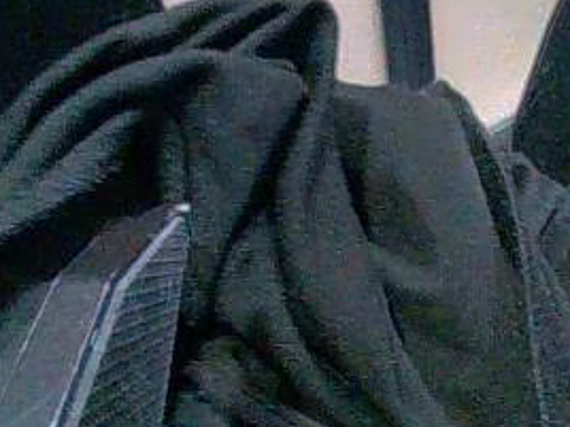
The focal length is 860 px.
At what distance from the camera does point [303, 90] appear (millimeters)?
156 millimeters
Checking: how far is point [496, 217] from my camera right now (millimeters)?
159 millimeters
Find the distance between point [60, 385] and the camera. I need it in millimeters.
77 millimeters
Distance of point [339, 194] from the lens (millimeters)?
151 millimeters
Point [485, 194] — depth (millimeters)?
163 millimeters
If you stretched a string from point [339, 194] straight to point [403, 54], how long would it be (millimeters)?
749 millimeters
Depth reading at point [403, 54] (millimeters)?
874 millimeters
